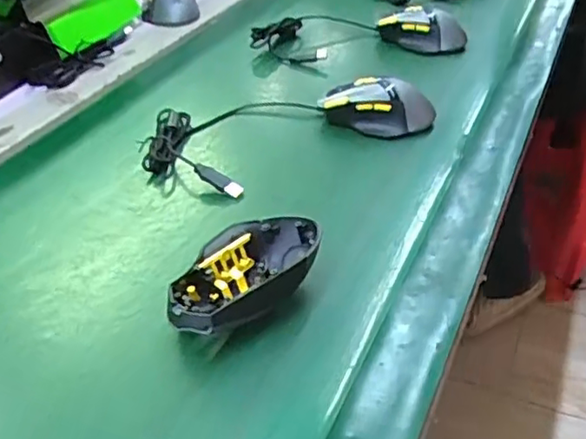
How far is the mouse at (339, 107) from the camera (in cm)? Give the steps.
Opposite edges: (141, 162), (435, 116)
Actual size: about 30.2 cm
Apparent size = sqrt((435 - 141)^2 + (162 - 116)^2) = 298 px
Focal length: about 620 px
Distance = focal length * actual size / apparent size = 620 * 30.2 / 298 = 62.8 cm
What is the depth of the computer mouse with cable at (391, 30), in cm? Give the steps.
Opposite edges: (250, 39), (463, 28)
Actual size: about 28.4 cm
Apparent size = sqrt((463 - 250)^2 + (39 - 28)^2) = 213 px
Distance = focal length * actual size / apparent size = 620 * 28.4 / 213 = 82.7 cm
